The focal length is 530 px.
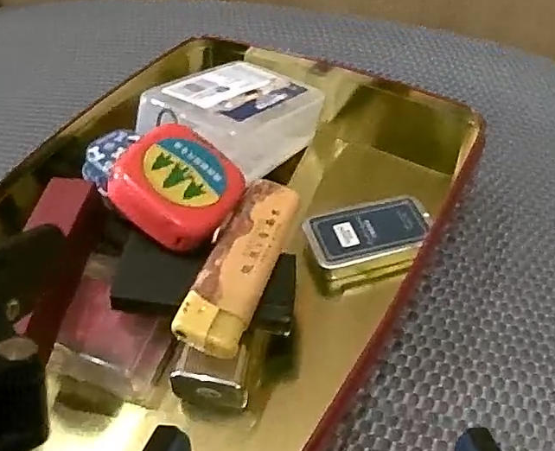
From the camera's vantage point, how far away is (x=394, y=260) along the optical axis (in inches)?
9.32

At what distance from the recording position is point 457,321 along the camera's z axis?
0.755ft

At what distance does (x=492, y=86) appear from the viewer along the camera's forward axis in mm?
347

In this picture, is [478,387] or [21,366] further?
[478,387]

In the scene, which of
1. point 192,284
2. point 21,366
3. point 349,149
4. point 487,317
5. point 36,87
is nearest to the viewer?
point 21,366

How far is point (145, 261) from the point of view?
20.5 centimetres

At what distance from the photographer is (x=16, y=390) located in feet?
0.286

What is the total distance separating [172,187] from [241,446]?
10.4 cm

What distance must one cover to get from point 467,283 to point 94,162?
0.178m

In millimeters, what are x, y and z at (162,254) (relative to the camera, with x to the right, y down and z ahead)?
(-46, 11, 206)

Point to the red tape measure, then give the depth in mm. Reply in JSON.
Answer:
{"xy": [176, 187], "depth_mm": 202}

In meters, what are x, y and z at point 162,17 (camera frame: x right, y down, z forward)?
(-0.103, -0.182, 0.433)

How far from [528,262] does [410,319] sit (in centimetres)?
7.4

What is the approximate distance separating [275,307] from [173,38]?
287mm

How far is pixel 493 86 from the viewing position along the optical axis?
13.66 inches

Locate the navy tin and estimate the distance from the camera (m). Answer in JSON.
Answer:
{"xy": [368, 236], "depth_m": 0.240}

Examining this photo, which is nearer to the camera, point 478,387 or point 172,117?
point 478,387

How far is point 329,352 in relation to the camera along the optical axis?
0.221m

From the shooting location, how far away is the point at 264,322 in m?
0.198
